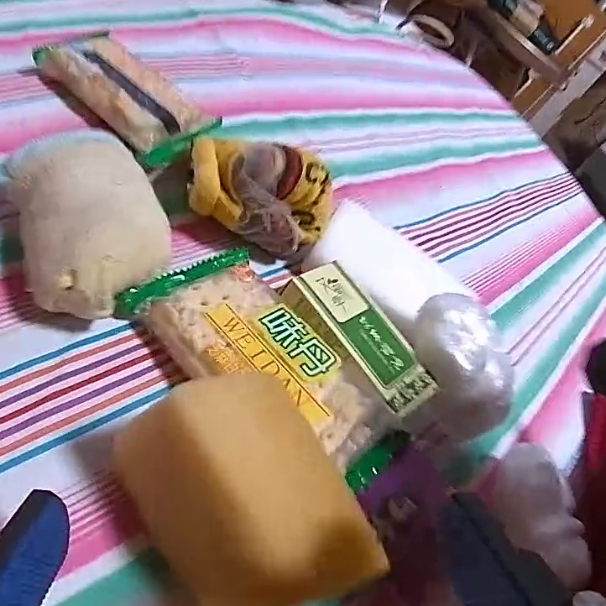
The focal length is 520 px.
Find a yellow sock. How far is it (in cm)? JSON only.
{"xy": [263, 191], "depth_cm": 21.1}
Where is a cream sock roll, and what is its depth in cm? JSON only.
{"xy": [87, 225], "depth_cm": 16.9}
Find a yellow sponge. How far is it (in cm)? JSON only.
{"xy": [247, 502], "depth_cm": 12.2}
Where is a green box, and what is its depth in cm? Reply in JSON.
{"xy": [360, 342], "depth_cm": 19.5}
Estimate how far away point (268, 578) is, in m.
0.12
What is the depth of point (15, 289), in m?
0.18
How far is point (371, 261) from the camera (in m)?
0.24
